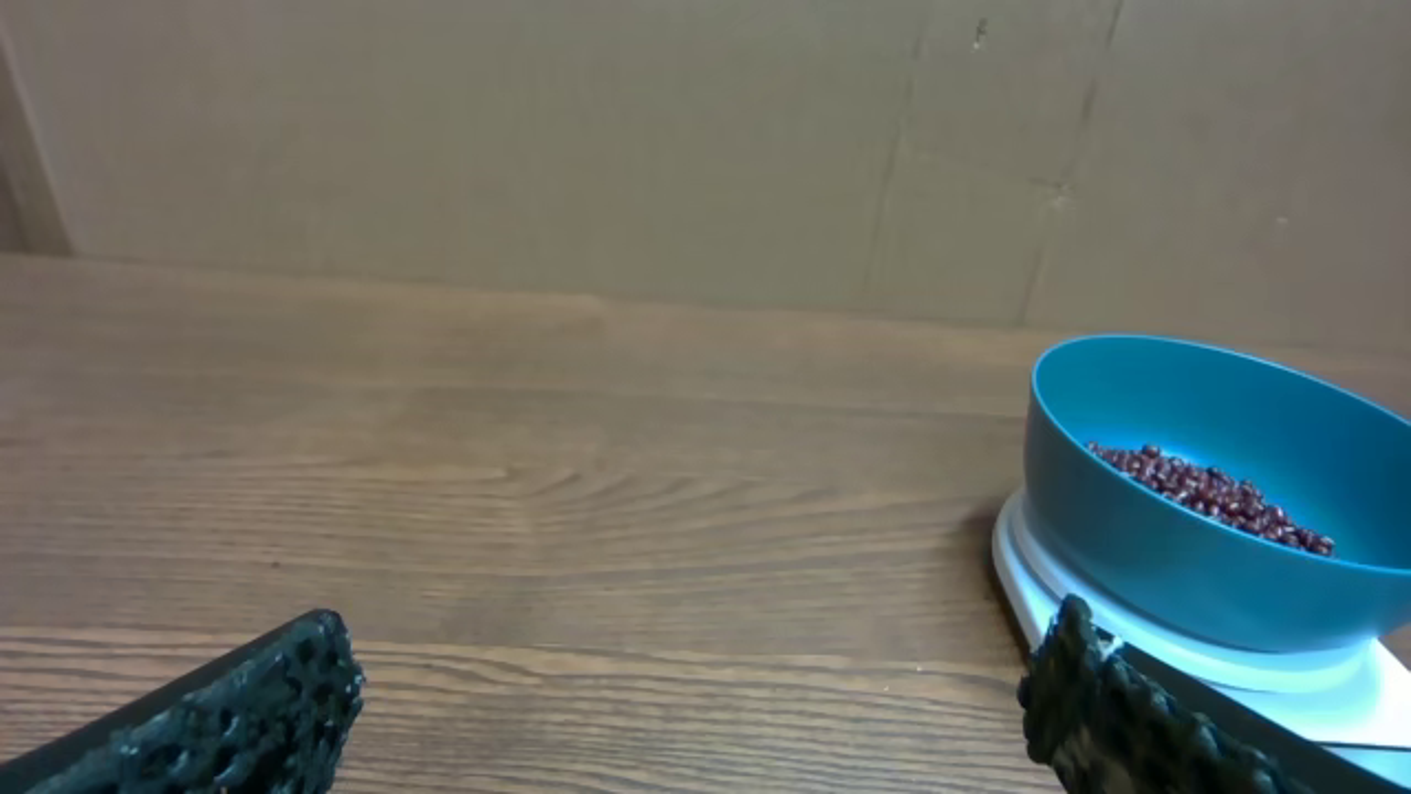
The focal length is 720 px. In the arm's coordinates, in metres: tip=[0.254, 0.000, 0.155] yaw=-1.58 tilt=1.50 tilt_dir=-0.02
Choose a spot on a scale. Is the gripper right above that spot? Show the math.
Scale: pixel (1334, 693)
Where the gripper would land: below the image
Error right in the image ≈ 0.260 m
Error up in the image ≈ 0.116 m
Image right, in the arm's axes = (cos(yaw), sin(yaw)) = (cos(-1.58), sin(-1.58)) = (-0.009, -1.000)
Image up, in the arm's axes = (-sin(yaw), cos(yaw)) = (1.000, -0.009)
Move = error right × image right + error up × image up = 0.260 × (-0.009, -1.000) + 0.116 × (1.000, -0.009) = (0.114, -0.261) m
Goal = tip + move = (0.254, 0.000) + (0.114, -0.261) = (0.368, -0.261) m
Length of the move = √(0.114² + (-0.261)²) = 0.285 m
Lined up (within 0.02 m)? 0.285 ≥ 0.02, so no
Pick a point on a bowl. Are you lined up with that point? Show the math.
Bowl: pixel (1231, 411)
Where the gripper would land: below the image
Error right in the image ≈ 0.277 m
Error up in the image ≈ 0.245 m
Image right, in the arm's axes = (cos(yaw), sin(yaw)) = (cos(-1.58), sin(-1.58)) = (-0.009, -1.000)
Image up, in the arm's axes = (-sin(yaw), cos(yaw)) = (1.000, -0.009)
Move = error right × image right + error up × image up = 0.277 × (-0.009, -1.000) + 0.245 × (1.000, -0.009) = (0.243, -0.279) m
Goal = tip + move = (0.254, 0.000) + (0.243, -0.279) = (0.497, -0.279) m
Length of the move = √(0.243² + (-0.279)²) = 0.370 m
Lined up (within 0.02 m)? 0.370 ≥ 0.02, so no
